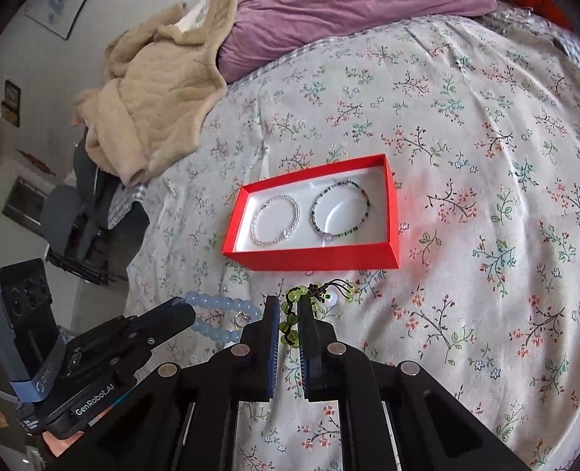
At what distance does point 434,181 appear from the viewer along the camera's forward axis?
215mm

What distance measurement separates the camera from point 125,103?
2.167 feet

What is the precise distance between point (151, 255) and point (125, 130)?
52.1 centimetres

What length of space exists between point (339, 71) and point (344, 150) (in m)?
0.17

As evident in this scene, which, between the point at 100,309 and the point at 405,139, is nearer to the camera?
the point at 405,139

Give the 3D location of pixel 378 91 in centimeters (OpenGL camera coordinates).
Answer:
(13.3, 22.0, -29.5)

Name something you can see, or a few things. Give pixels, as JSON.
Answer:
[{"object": "green bead bracelet", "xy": [291, 321]}]

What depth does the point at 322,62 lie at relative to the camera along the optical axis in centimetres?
35.6

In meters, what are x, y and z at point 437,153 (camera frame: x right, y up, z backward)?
(0.168, 0.095, -0.223)

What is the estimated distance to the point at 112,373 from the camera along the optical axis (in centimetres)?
10.2

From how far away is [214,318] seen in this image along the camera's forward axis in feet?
0.99

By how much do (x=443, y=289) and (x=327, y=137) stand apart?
10.03 inches

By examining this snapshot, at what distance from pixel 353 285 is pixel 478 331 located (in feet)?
0.42

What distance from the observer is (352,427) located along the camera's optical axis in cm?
4.3

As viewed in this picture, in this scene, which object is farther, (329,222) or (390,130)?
(390,130)

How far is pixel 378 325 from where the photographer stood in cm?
19.3

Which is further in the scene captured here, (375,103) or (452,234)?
(375,103)

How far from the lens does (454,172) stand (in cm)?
20.5
